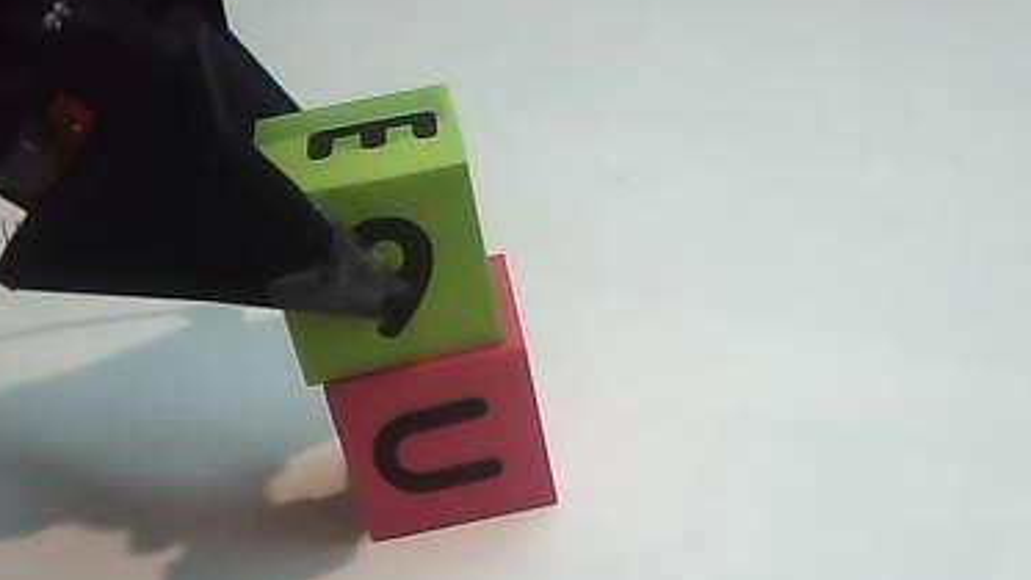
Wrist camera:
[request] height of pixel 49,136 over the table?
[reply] 13.2 cm.
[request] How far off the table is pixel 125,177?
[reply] 12.0 cm.
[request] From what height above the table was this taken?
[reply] 21.6 cm.
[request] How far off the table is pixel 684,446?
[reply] 0.0 cm.
